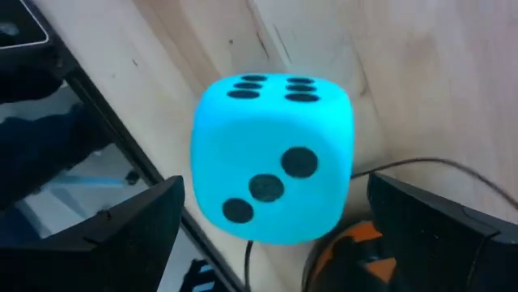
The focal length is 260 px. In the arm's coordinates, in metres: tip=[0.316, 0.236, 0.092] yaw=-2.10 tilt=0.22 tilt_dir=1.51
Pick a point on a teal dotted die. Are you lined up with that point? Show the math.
Teal dotted die: pixel (271, 158)
Spot straight below the gripper: (287, 168)
Gap right in the picture ~ -0.008 m
Gap up in the picture ~ 0.004 m
Picture right, in the arm's axes = (cos(yaw), sin(yaw)) = (cos(-2.10), sin(-2.10)) = (-0.505, -0.863)
Picture up, in the arm's axes = (-sin(yaw), cos(yaw)) = (0.863, -0.505)
Move = gap right * picture right + gap up * picture up = -0.008 * (-0.505, -0.863) + 0.004 * (0.863, -0.505) = (0.007, 0.005) m
Goal = tip + move = (0.316, 0.236) + (0.007, 0.005) = (0.323, 0.241) m
Length of the move = sqrt(0.007**2 + 0.005**2) = 0.009 m
Lined up (within 0.02 m)? 0.009 < 0.02, so yes
